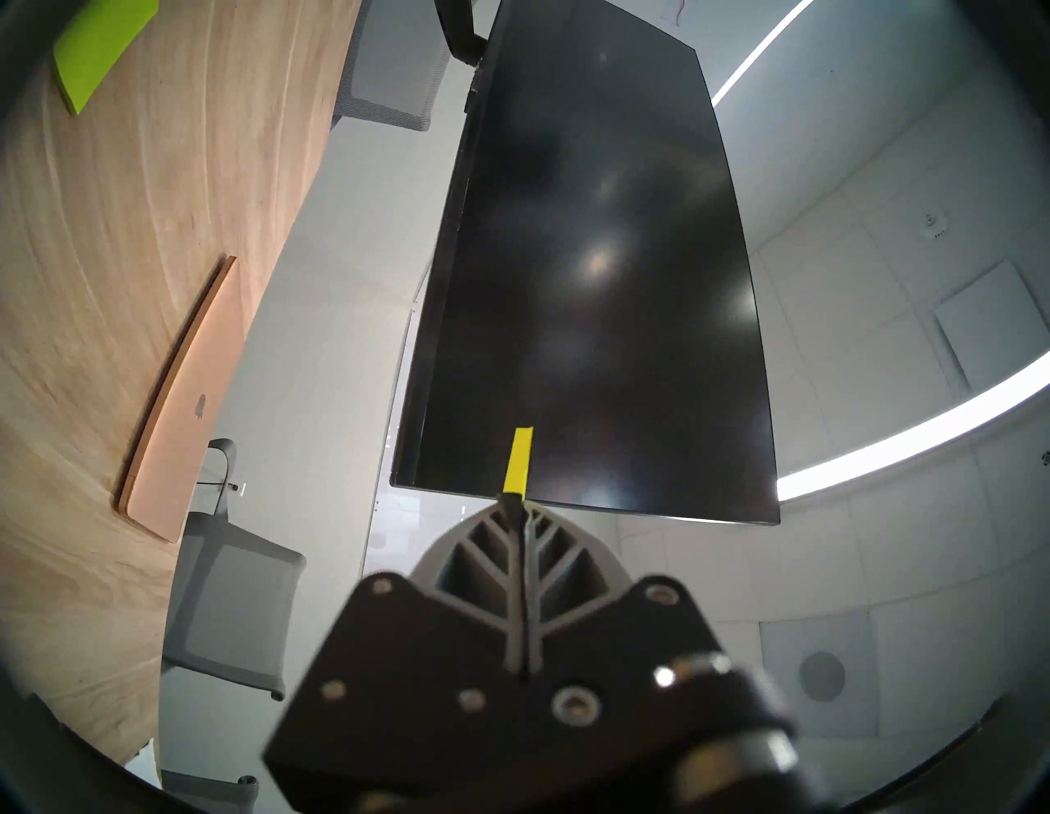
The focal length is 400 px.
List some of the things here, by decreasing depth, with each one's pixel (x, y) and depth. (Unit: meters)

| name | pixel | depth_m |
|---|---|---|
| gray mesh chair | [397, 60] | 0.930 |
| gray mesh chair | [234, 588] | 0.913 |
| black monitor | [590, 289] | 0.350 |
| rose gold laptop | [156, 494] | 0.343 |

